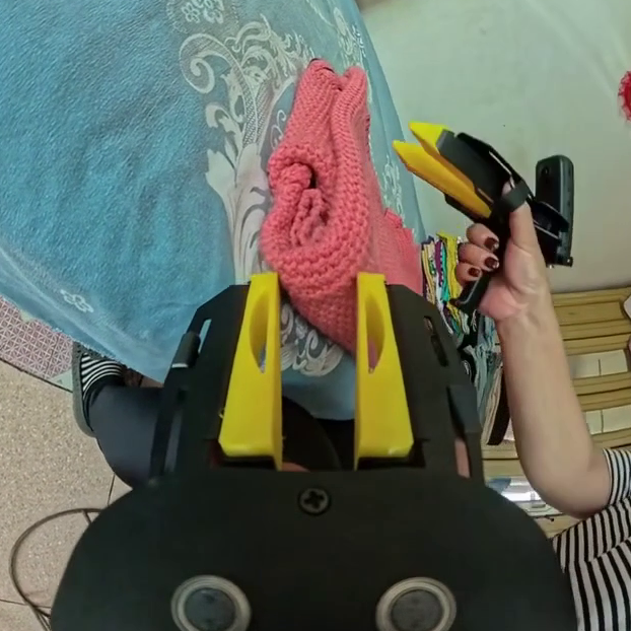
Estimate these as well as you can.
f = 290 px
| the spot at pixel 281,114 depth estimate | 23.5 centimeters. |
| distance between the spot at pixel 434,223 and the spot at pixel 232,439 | 158.8 centimeters. |
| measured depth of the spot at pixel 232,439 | 6.7 centimeters. |
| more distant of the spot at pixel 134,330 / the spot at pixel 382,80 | The spot at pixel 382,80. |
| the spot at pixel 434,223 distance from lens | 141.1 centimeters. |
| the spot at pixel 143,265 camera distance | 14.1 centimeters. |
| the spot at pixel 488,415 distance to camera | 107.0 centimeters. |
